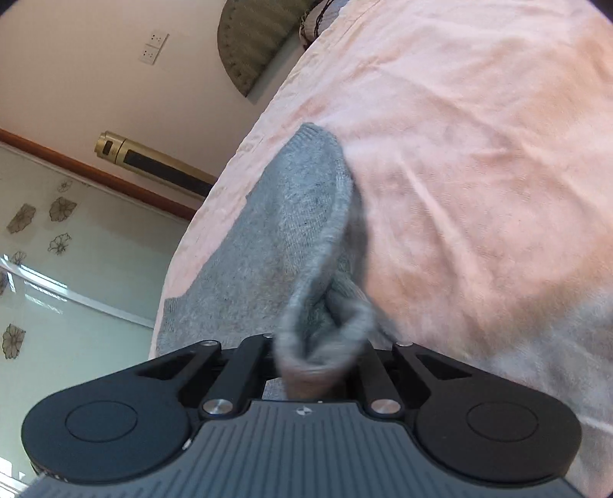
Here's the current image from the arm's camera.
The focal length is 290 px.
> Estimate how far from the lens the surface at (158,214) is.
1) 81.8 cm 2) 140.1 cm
2
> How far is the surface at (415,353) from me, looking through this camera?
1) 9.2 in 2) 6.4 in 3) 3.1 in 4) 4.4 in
3
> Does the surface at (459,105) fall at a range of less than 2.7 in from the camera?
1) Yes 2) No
2
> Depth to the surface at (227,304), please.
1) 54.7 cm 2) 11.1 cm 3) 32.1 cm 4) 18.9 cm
4
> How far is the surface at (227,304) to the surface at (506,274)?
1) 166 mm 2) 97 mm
1
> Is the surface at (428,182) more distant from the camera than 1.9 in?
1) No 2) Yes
2
